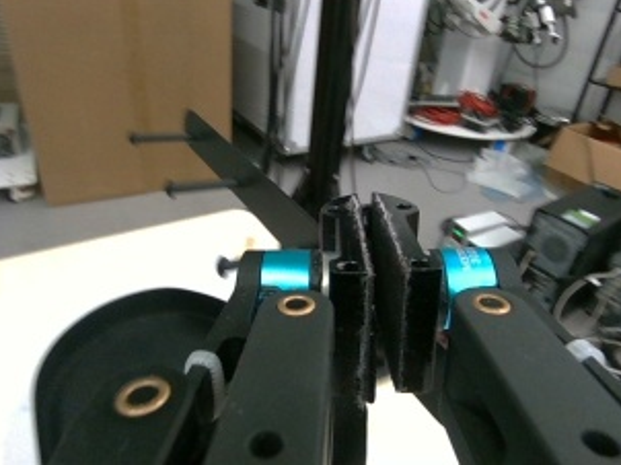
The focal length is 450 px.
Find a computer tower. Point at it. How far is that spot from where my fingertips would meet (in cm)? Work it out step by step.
Where the fingertips would meet: pixel (354, 243), depth: about 11.2 cm
Computer tower: pixel (576, 227), depth: about 125.0 cm
Forward = object depth - fingertip depth = 125.0 - 11.2 = 113.8 cm
Right of the fingertips: about 71.7 cm
Down from the fingertips: about 2.2 cm
Total distance = sqrt(forward^2 + right^2 + down^2) = sqrt(113.8^2 + 71.7^2 + 2.2^2) = 134.5 cm
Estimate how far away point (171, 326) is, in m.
0.38
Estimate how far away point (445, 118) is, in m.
2.73
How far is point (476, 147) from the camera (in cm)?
281.3
